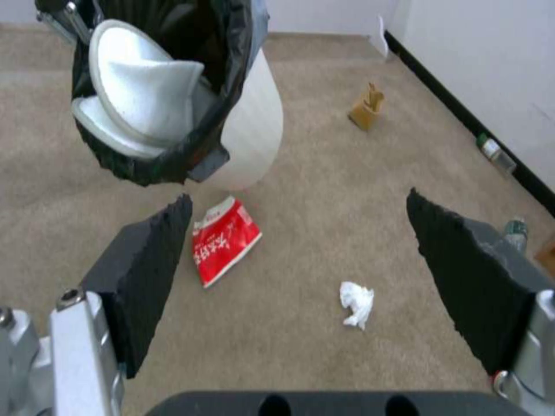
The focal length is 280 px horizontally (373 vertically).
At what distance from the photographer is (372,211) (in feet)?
2.775

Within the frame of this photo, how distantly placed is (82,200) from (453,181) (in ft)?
3.883

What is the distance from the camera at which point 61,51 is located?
0.799 m

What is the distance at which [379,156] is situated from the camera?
1.012 m

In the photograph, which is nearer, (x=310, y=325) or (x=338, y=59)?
(x=310, y=325)

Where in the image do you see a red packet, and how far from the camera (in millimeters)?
[224,240], 611 millimeters

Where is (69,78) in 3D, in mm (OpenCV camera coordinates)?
(-558, -262, 752)

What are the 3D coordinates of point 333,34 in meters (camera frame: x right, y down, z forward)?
(0.284, -0.668, 1.438)

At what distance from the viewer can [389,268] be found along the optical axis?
74.5 centimetres

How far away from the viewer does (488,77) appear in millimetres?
1277

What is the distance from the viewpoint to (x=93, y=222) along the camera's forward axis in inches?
22.45

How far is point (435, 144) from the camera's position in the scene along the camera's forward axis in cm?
119.2

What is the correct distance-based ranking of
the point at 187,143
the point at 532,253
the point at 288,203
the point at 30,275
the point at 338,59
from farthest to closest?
the point at 338,59 > the point at 532,253 > the point at 288,203 > the point at 30,275 > the point at 187,143

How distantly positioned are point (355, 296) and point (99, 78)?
21.89 inches

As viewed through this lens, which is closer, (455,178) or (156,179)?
(156,179)

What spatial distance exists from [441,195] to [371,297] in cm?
54.6

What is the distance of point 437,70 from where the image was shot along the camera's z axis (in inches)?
57.20

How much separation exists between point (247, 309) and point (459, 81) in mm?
1394
